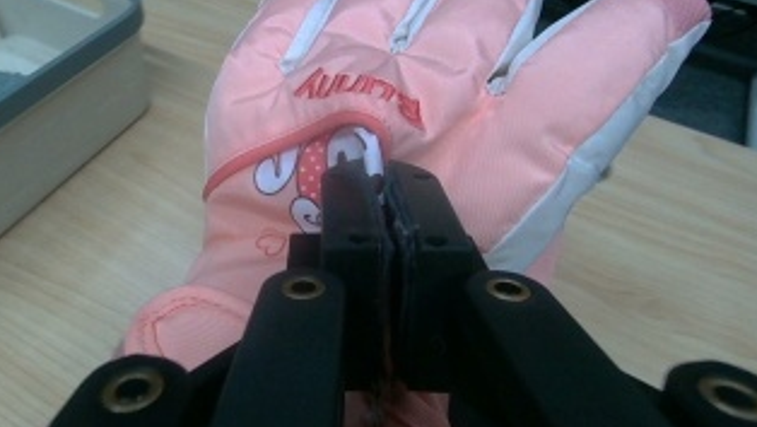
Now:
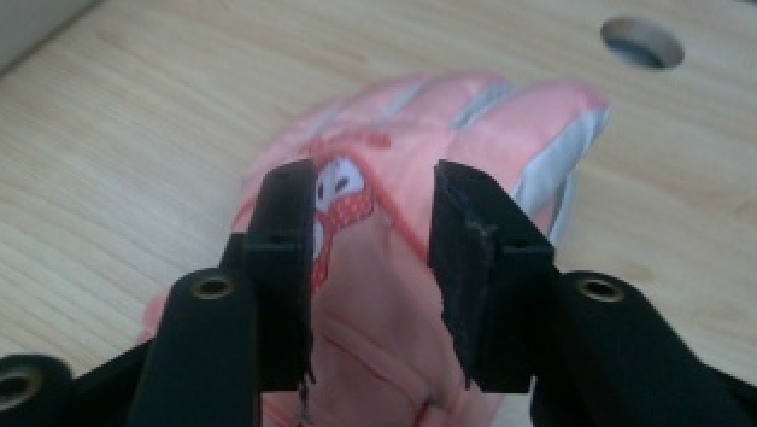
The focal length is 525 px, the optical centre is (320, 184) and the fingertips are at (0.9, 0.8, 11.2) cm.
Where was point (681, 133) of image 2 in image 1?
[604, 241]
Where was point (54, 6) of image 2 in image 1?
[97, 134]
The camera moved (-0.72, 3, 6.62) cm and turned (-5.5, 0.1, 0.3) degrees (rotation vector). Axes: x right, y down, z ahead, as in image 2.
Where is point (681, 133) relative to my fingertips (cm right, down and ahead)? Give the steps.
Match in image 1: (604, 241)
Lens distortion: small
With the camera's turn undone = (604, 241) rotated by (5.5, -0.1, -0.3) degrees = (601, 189)
Disparity in x = 601 - 681 = -80 px
Pixels from centre = 601 - 320 = 281 px
Depth = (focal length * move right - pixels from centre * move ahead) / disparity = (525 * (-0.72) - 281 * 6.62) / (-80) = (-378 - 1860.22) / (-80) = -2238.22 / (-80) = 28.0 cm
Right of the camera = (x - centre x) * depth / focal length = (681 - 320) * 28.0 / 525 = 19.3 cm
Down from the camera = (y - centre y) * depth / focal length = (133 - 184) * 28.0 / 525 = -2.7 cm
From the fingertips = (right, down, depth) - fingertips = (19.3, -2.7, 28.0) - (0.9, 0.8, 11.2) = (18.4, -3.5, 16.8) cm
Would closing now pinch that exact spot? no
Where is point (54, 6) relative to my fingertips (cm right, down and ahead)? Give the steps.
Match in image 1: (97, 134)
Lens distortion: small
With the camera's turn undone = (97, 134) rotated by (5.5, -0.1, -0.3) degrees = (92, 84)
Disparity in y = 84 - 6 = 78 px
Pixels from centre = 84 - 184 = -100 px
Depth = (focal length * move down - pixels from centre * move ahead) / disparity = (525 * 3 - (-100) * 6.62) / 78 = (1575 - (-662)) / 78 = 2237 / 78 = 28.7 cm
Right of the camera ~ -14.7 cm
Down from the camera ~ -9.9 cm
From the fingertips = (right, down, depth) - fingertips = (-14.7, -9.9, 28.7) - (0.9, 0.8, 11.2) = (-15.6, -10.7, 17.5) cm
Would closing now pinch that exact spot? no
